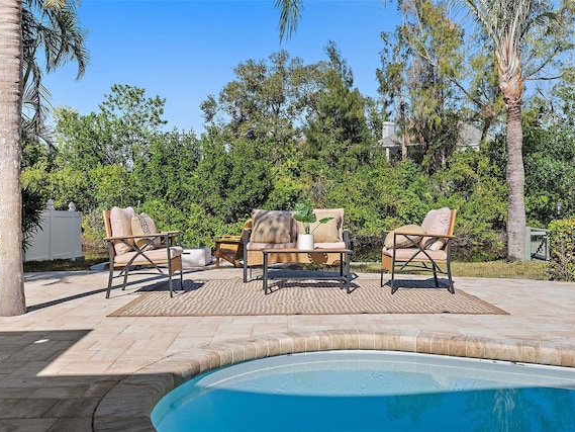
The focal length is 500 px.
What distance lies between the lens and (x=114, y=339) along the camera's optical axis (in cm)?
371

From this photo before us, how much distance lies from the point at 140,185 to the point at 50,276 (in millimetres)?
3660

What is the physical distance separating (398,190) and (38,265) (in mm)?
8662

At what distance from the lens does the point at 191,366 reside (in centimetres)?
299

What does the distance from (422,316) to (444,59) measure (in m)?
13.1

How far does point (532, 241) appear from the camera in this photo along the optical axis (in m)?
12.1

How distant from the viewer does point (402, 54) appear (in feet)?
62.3

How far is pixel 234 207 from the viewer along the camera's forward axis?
36.1 feet

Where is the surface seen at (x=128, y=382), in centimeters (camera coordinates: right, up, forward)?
(-84, -88, 264)

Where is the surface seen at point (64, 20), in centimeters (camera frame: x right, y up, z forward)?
(-520, 454, 1165)

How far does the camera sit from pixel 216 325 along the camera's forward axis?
417 centimetres

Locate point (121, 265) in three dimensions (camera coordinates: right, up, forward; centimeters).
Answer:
(-182, -54, 549)

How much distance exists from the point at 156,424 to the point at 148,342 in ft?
3.93

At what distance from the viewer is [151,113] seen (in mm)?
22346

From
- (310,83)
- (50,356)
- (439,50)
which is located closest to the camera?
(50,356)

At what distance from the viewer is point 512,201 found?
11196mm

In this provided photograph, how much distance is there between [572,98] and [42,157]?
61.0 ft

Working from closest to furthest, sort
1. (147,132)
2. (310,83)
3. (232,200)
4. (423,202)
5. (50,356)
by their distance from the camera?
(50,356) → (232,200) → (423,202) → (147,132) → (310,83)

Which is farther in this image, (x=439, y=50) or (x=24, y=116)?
(x=439, y=50)

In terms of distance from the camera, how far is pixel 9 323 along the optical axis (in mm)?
4326

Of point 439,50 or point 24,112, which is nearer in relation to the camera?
point 24,112

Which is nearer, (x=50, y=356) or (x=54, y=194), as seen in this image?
(x=50, y=356)

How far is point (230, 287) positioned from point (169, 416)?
3.65 metres
